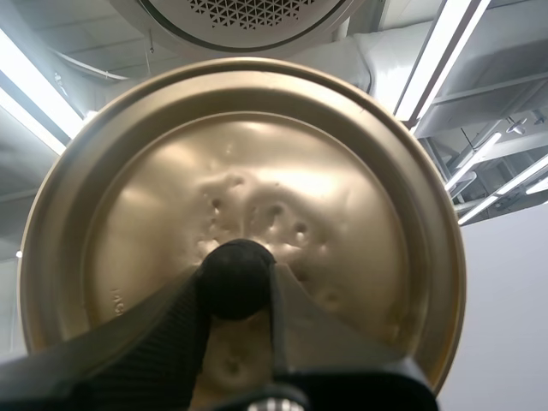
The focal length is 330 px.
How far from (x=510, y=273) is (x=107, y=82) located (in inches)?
85.60

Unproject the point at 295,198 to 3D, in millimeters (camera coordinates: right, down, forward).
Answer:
(7, -3, 141)

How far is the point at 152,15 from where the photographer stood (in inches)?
41.59

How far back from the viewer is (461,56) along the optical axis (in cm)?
195.0

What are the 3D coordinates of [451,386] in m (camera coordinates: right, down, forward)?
(0.201, 0.214, 0.387)

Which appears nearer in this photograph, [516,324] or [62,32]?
[516,324]

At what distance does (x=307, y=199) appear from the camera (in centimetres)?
14.1

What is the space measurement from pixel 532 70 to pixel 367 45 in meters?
1.226

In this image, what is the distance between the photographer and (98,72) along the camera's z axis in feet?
6.302

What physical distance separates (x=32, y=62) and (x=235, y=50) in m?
0.810

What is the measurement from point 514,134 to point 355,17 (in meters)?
2.050

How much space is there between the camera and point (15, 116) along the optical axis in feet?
4.696

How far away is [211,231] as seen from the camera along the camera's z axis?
140 mm

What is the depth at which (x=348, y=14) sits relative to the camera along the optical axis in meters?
1.224

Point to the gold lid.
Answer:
(342, 205)

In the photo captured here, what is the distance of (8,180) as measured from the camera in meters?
2.096

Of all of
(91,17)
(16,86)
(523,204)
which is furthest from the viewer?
(523,204)

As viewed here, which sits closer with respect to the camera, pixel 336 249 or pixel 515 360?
pixel 336 249
